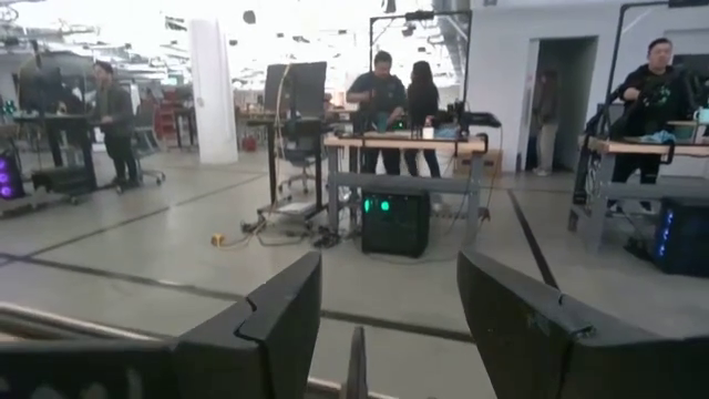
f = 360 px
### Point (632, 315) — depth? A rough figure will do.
78 inches

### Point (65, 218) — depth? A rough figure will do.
132 inches

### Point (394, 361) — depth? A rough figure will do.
63 inches

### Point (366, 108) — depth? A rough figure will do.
119 inches

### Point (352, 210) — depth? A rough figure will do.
126 inches

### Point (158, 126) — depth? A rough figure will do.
209 inches

